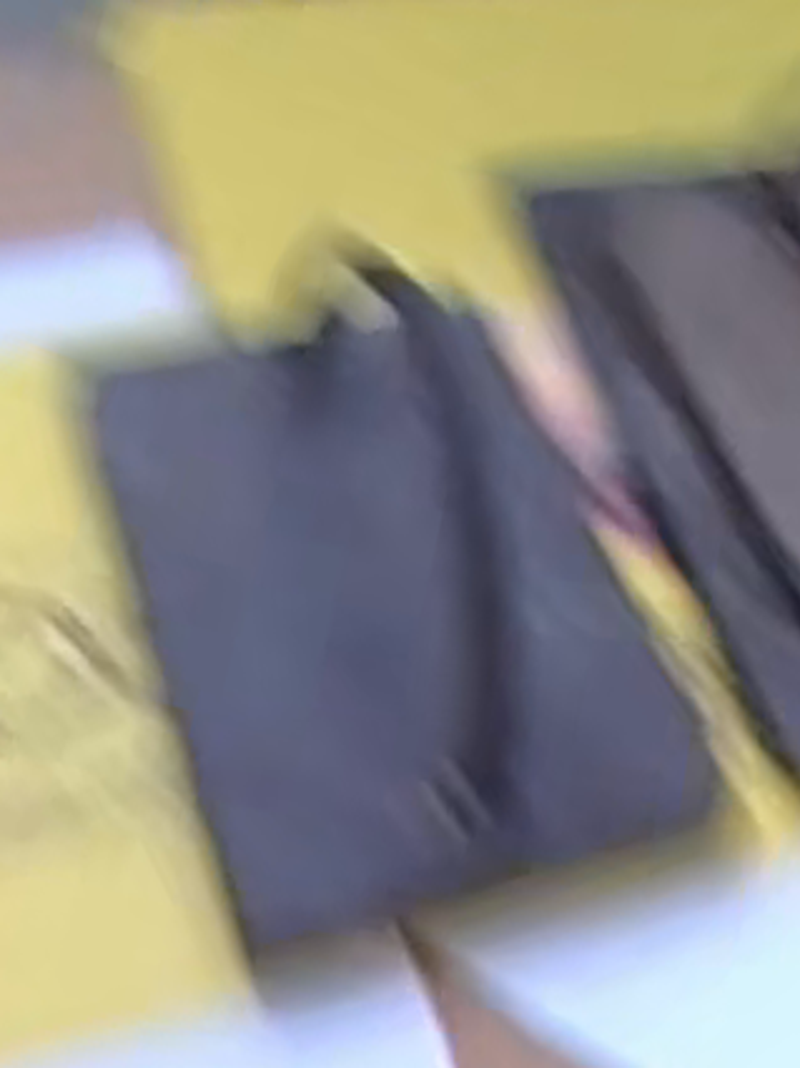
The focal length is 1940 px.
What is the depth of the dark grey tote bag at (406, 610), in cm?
63.5
